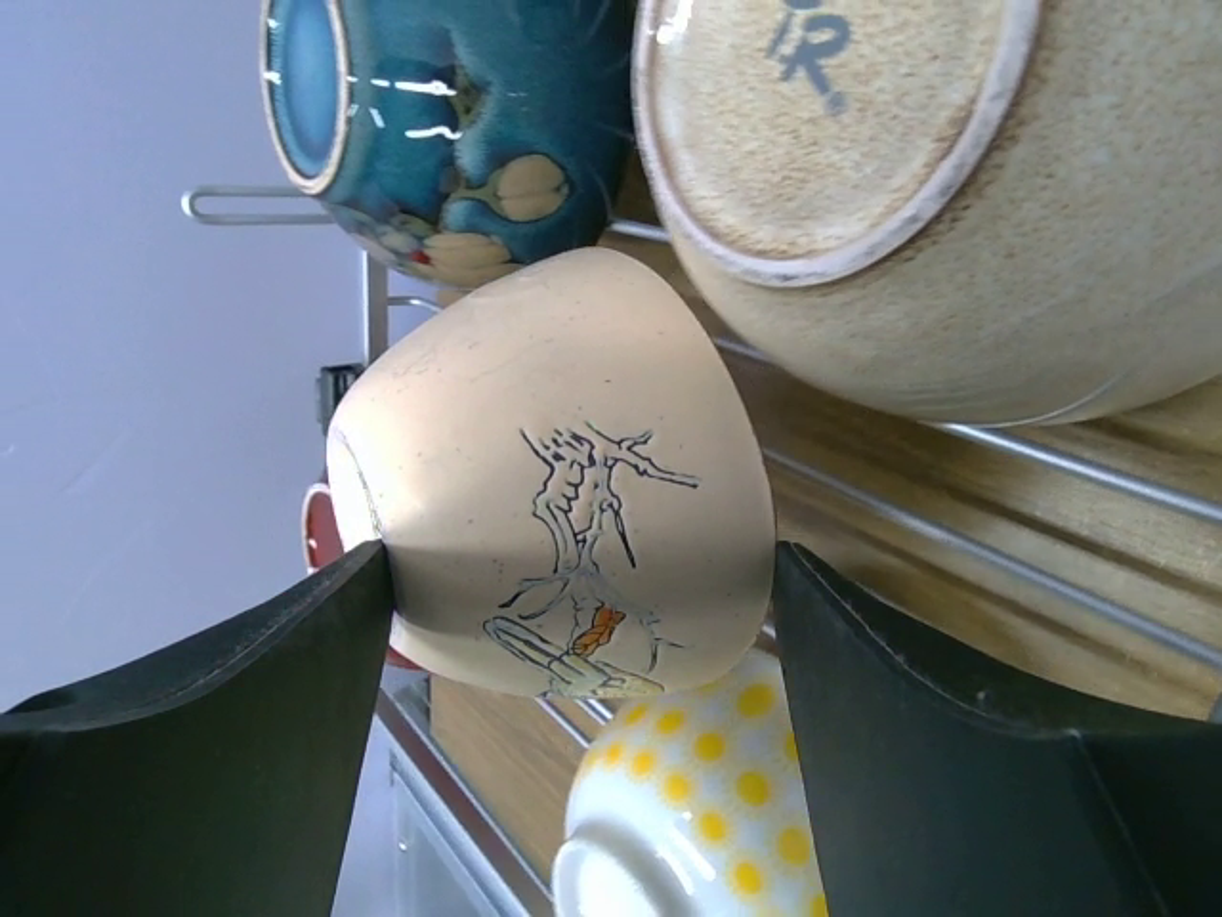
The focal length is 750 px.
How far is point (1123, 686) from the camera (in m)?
0.18
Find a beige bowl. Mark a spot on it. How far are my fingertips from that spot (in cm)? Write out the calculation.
Where the fingertips would meet: pixel (583, 562), depth ≈ 14.9 cm
Beige bowl: pixel (548, 457), depth ≈ 13.1 cm
Ahead = object depth - fingertip depth = 13.1 - 14.9 = -1.8 cm
Right of the fingertips ≈ -0.5 cm
Down from the fingertips ≈ -2.0 cm
Distance = sqrt(ahead^2 + right^2 + down^2) = sqrt((-1.8)^2 + (-0.5)^2 + (-2.0)^2) = 2.7 cm
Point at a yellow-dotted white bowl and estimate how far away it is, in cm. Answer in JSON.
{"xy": [684, 822], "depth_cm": 17.3}
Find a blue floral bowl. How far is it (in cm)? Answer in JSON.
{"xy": [455, 128], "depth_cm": 18.4}
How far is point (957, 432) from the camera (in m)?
0.20
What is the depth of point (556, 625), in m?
0.14
